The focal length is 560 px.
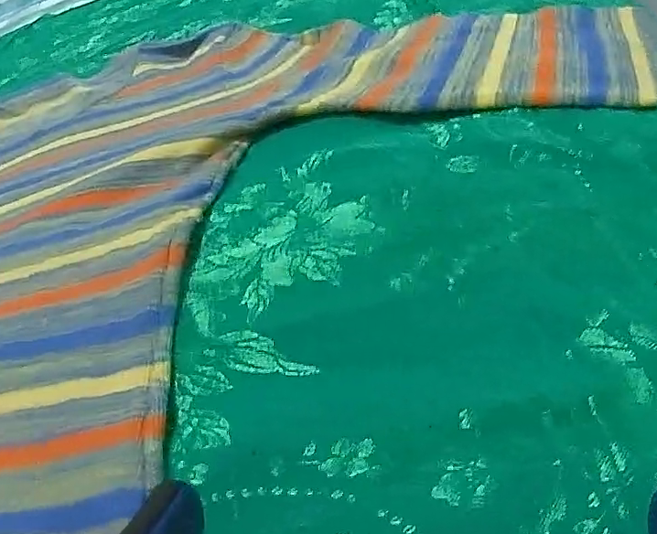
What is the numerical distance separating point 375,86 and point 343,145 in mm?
54

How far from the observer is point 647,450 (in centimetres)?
12.1

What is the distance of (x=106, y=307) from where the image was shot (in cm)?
21.7

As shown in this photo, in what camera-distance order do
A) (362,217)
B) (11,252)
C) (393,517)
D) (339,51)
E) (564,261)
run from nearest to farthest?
(393,517) → (564,261) → (362,217) → (11,252) → (339,51)

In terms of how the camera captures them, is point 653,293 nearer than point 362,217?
Yes

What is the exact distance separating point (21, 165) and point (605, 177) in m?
0.363

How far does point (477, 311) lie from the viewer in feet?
0.572

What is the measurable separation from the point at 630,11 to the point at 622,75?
8.4cm

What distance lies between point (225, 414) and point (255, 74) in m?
0.254

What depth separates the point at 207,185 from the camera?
26.7 centimetres

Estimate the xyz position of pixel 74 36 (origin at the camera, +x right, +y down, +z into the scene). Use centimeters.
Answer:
(-36.7, -32.8, 69.6)

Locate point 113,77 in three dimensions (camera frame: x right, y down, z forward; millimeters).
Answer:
(-184, -160, 433)

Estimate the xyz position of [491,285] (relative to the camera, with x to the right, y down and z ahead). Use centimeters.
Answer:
(5.4, 0.6, 18.1)

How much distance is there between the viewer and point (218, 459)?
15.5cm

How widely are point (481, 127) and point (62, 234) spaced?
0.214m

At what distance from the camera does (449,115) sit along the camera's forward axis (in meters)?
0.271

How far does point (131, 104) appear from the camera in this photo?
14.70 inches

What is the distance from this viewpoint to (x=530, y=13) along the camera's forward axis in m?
0.340

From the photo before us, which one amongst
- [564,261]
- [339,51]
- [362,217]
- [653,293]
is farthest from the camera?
[339,51]

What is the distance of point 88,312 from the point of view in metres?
0.217

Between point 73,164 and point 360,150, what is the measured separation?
0.617ft

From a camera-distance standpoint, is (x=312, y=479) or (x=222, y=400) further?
(x=222, y=400)
